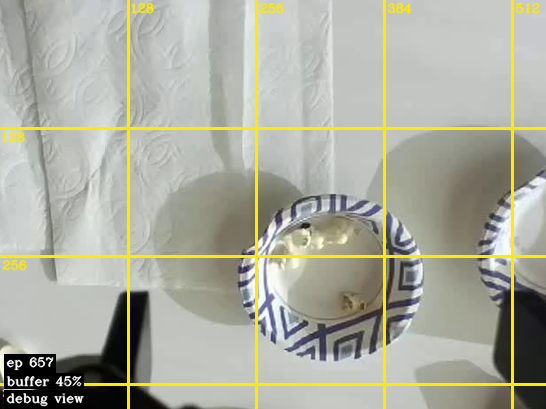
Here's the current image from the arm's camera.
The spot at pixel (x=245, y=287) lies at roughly 54.4 cm from the camera.
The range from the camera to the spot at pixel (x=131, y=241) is 56.9 cm.
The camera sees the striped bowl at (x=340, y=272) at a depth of 56.5 cm.
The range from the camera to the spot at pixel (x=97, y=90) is 52.6 cm.
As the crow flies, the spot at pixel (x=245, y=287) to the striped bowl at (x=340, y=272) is 8.5 cm.
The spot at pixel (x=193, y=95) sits 52.6 cm from the camera.
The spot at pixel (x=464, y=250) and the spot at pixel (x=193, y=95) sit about 25.8 cm from each other.
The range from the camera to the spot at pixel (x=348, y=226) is 54.2 cm.
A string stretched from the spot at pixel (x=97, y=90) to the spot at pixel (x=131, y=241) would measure 13.5 cm.
